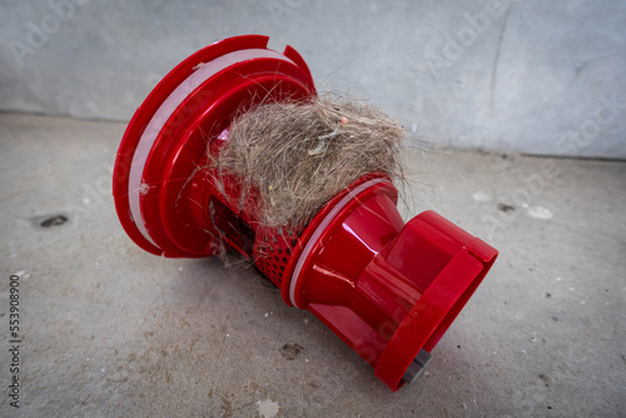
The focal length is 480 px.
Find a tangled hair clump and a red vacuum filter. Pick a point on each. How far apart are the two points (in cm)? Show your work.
Tangled hair clump: at (307, 154), depth ≈ 22.4 cm
Red vacuum filter: at (312, 260), depth ≈ 22.1 cm
Difference in the image plane ≈ 5.0 cm
Depth difference = 22.4 - 22.1 = 0.3 cm
Straight-line distance = sqrt(difference in the image plane^2 + depth difference^2) = sqrt(5.0^2 + 0.3^2) = 5.0 cm
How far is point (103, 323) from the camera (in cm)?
27.0
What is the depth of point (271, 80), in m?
0.251
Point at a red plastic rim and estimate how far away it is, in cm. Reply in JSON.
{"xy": [190, 130], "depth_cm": 23.4}
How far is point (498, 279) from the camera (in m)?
0.304
